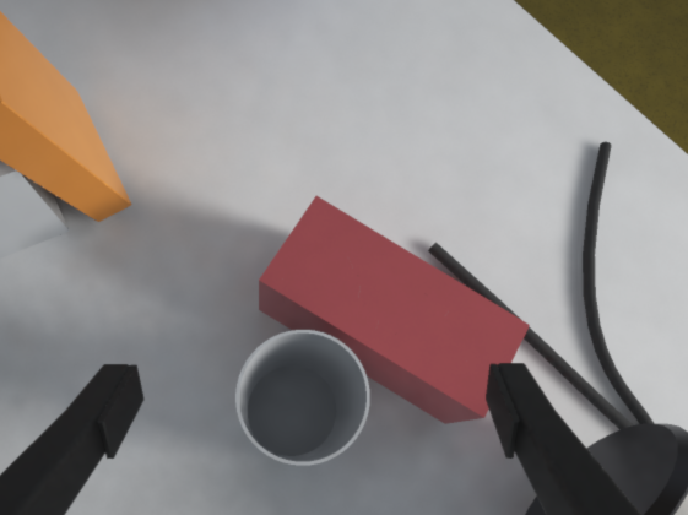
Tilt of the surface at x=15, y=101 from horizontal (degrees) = 78
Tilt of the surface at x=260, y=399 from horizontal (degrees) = 0
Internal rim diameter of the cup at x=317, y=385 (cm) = 4
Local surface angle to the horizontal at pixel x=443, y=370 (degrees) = 0
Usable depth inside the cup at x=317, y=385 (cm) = 7
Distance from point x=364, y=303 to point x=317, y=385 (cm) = 5
